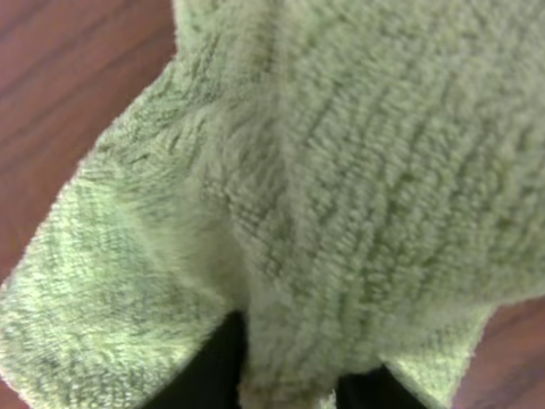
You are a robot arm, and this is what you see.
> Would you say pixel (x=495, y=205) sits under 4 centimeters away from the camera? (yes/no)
No.
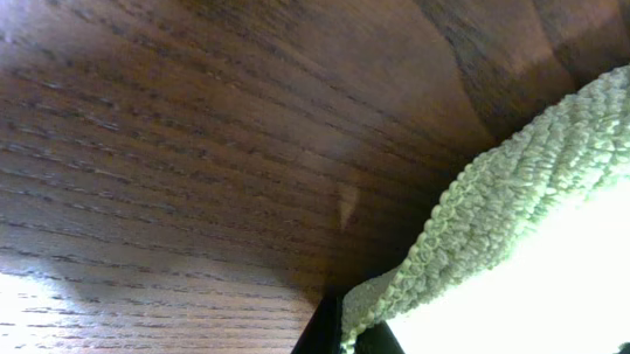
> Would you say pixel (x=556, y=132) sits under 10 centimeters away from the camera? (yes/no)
Yes.
